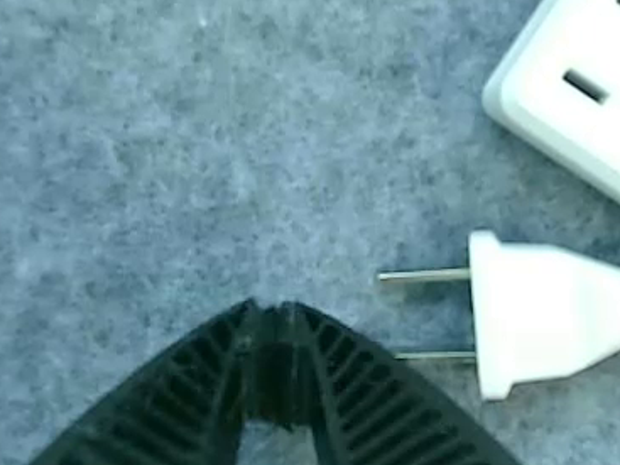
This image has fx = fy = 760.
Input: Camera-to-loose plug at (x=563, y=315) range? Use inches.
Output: 4.2 inches.
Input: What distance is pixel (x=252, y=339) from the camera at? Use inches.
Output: 4.2 inches.
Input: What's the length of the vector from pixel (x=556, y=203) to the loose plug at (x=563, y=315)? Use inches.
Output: 0.8 inches.
